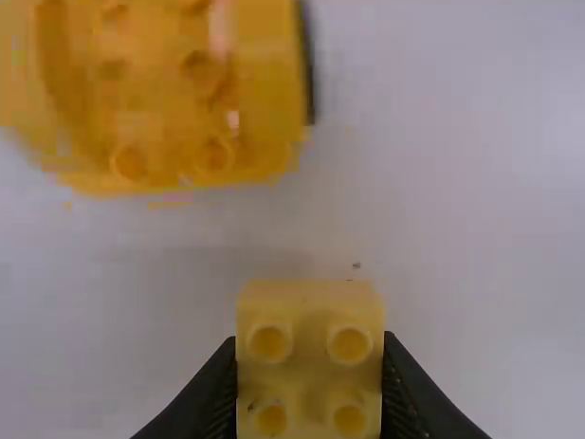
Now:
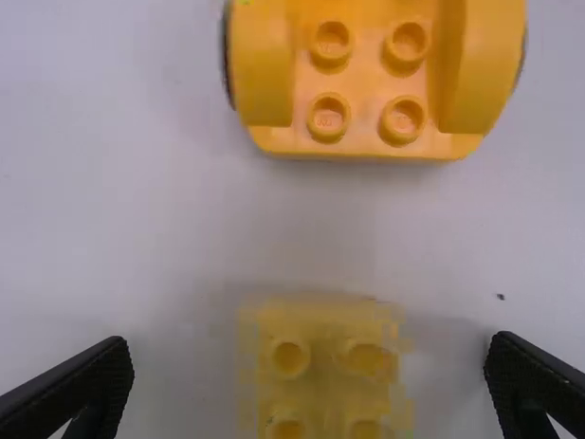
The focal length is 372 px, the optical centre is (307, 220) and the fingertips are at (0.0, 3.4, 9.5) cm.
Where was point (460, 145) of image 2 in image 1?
[274, 163]
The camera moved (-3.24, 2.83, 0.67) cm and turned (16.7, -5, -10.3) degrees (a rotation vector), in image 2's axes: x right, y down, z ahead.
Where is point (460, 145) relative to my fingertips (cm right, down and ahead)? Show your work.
Same point in image 1: (274, 163)
Lens distortion: small
Corrected for the turn = (274, 163) rotated by (-16.7, 5, 10.3) degrees = (308, 270)
Parallax in x = 308 - 460 = -152 px
Pixels from centre = 308 - 307 = 1 px
Depth = (focal length * move right - pixels from centre * move ahead) / parallax = (372 * (-3.24) - 1 * 0.67) / (-152) = (-1205.28 - 0.67) / (-152) = -1205.95 / (-152) = 7.9 cm
Right of the camera = (x - centre x) * depth / focal length = (460 - 307) * 7.9 / 372 = 3.2 cm
Down from the camera = (y - centre y) * depth / focal length = (145 - 220) * 7.9 / 372 = -1.6 cm
From the fingertips = (right, down, depth) - fingertips = (3.2, -1.6, 7.9) - (0.0, 3.4, 9.5) = (3.2, -5.0, -1.6) cm
If I closed now, would that point be between the fingertips? no
